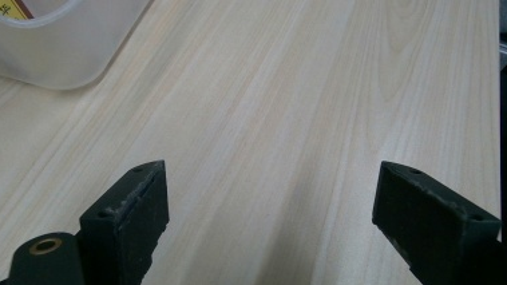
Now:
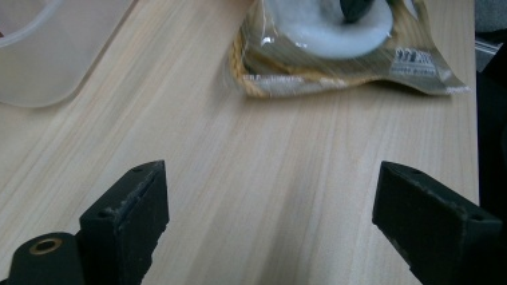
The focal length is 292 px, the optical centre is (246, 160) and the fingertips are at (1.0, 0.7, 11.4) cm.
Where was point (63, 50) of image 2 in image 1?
[91, 33]
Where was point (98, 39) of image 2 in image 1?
[123, 25]
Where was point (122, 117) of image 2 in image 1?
[145, 101]
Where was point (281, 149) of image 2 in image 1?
[301, 137]
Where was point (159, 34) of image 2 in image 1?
[182, 21]
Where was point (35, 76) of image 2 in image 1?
[64, 58]
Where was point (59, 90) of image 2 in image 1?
[85, 74]
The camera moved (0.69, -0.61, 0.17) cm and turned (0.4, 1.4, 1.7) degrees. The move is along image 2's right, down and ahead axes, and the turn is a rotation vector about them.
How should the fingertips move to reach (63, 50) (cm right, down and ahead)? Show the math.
Match in image 1: (91, 33)
Lens distortion: small
Without the rotation = (91, 33) rotated by (-0.4, -1.4, -1.7) degrees = (78, 39)
Disparity in x = 78 - 63 = 15 px
Pixels from centre = 78 - 246 = -168 px
Depth = (focal length × move right - pixels from centre × move ahead) / disparity = (292 × 0.69 - (-168) × 0.17) / 15 = (201.48 - (-28.56)) / 15 = 230.04 / 15 = 15.3 cm
Right of the camera ≈ -9.7 cm
Down from the camera ≈ -5.9 cm
Offset = (right, down, depth) - fingertips = (-9.7, -5.9, 15.3) - (1.0, 0.7, 11.4) = (-10.7, -6.6, 3.9) cm
Between the fingers? no
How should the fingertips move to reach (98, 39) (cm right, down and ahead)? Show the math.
Match in image 1: (123, 25)
Lens distortion: small
Without the rotation = (123, 25) rotated by (-0.4, -1.4, -1.7) degrees = (111, 30)
Disparity in x = 111 - 98 = 13 px
Pixels from centre = 111 - 246 = -135 px
Depth = (focal length × move right - pixels from centre × move ahead) / disparity = (292 × 0.69 - (-135) × 0.17) / 13 = (201.48 - (-22.95)) / 13 = 224.43 / 13 = 17.3 cm
Right of the camera = (x - centre x) × depth / focal length = (98 - 246) × 17.3 / 292 = -8.8 cm
Down from the camera = (y - centre y) × depth / focal length = (39 - 160) × 17.3 / 292 = -7.2 cm
Offset = (right, down, depth) - fingertips = (-8.8, -7.2, 17.3) - (1.0, 0.7, 11.4) = (-9.8, -7.9, 5.9) cm
Between the fingers? no
